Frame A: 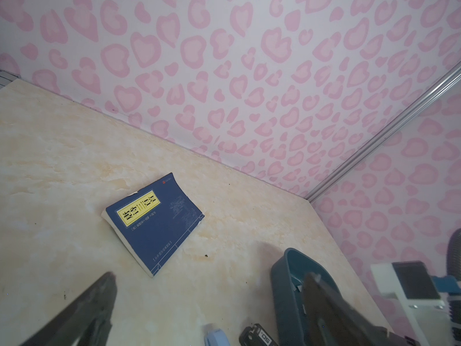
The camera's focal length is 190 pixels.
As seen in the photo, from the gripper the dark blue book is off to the left.
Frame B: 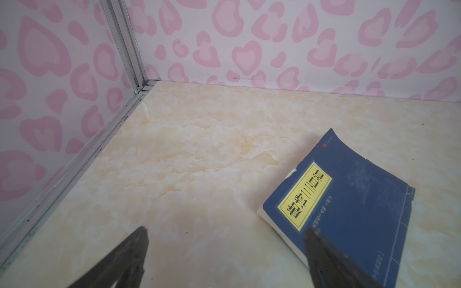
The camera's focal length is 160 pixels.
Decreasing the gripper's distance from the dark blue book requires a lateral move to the right.
